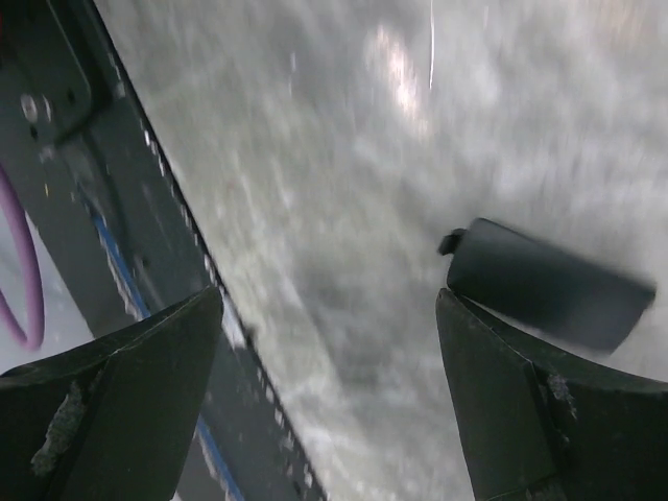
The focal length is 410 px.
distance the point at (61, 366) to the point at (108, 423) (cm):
1.4
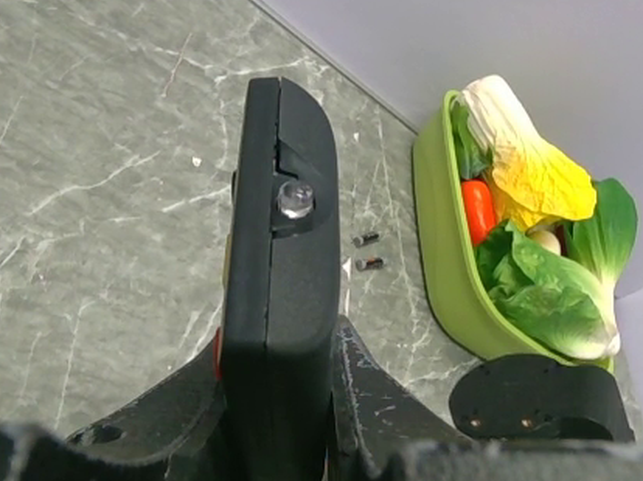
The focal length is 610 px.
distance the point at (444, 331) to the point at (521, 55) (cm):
36.1
